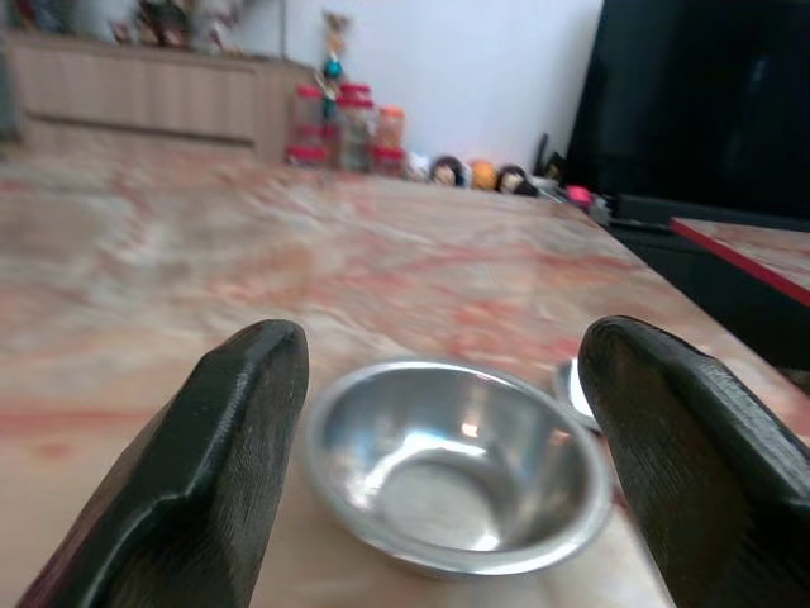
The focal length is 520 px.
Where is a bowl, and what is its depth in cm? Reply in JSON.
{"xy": [461, 462], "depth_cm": 25.0}
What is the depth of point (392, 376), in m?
0.256
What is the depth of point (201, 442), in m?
0.061
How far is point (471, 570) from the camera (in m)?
0.158
